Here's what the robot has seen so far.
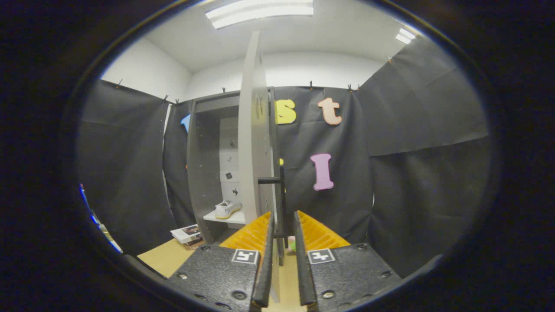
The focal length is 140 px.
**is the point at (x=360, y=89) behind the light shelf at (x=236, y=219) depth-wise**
yes

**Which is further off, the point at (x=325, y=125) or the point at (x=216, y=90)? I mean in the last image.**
It's the point at (x=216, y=90).

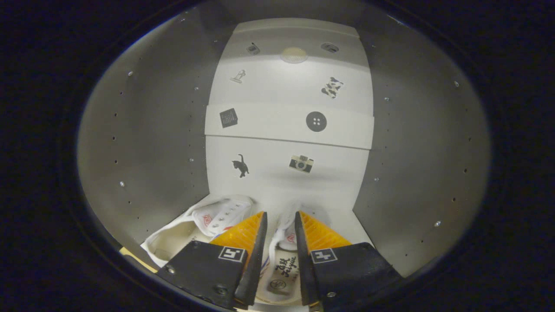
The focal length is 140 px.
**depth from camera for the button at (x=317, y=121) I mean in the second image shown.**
That's 0.243 meters.

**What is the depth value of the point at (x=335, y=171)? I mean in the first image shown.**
Looks like 0.973 meters.

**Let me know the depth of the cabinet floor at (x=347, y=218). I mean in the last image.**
0.253 meters from the camera.

